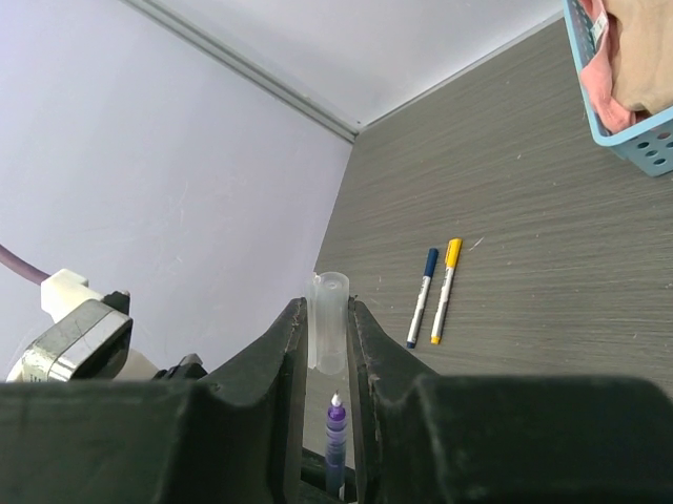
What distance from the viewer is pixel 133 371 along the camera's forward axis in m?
0.218

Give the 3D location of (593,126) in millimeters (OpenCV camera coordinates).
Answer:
(222, -110, 346)

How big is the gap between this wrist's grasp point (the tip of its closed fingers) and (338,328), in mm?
9

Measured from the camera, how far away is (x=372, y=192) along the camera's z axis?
31.49 inches

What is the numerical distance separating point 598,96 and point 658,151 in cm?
6.7

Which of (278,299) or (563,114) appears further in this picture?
(278,299)

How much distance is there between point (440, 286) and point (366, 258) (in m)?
0.200

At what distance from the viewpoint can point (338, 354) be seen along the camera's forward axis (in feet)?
0.506

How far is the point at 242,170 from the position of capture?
2.877 ft

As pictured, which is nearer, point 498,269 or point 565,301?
point 565,301

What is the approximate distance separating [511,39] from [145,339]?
0.805 m

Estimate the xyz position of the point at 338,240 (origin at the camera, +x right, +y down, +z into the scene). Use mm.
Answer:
(14, -32, 843)

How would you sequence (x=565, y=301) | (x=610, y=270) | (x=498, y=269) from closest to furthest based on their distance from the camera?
(x=610, y=270), (x=565, y=301), (x=498, y=269)

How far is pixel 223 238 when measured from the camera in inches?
33.23

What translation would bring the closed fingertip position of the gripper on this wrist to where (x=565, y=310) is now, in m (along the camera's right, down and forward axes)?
(0.226, 0.033, 0.243)

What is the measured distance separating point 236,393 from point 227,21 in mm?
894

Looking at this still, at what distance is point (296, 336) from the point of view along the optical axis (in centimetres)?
10.5

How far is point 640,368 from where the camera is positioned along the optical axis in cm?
32.3

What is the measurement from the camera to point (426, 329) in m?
0.537

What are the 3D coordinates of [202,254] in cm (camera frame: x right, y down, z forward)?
(-25.5, -0.4, 82.0)

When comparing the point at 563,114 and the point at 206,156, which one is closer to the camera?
the point at 563,114

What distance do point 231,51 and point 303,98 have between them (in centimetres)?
17.8

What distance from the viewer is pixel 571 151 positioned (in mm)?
456

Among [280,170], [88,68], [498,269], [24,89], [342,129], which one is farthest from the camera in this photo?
[342,129]

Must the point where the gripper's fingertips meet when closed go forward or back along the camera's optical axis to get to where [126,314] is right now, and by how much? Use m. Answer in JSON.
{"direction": "forward", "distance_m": 0.058}

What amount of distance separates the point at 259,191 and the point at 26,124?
1.377 ft

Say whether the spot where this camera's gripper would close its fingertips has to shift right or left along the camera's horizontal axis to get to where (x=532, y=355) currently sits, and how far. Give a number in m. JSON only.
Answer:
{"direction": "right", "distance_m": 0.200}
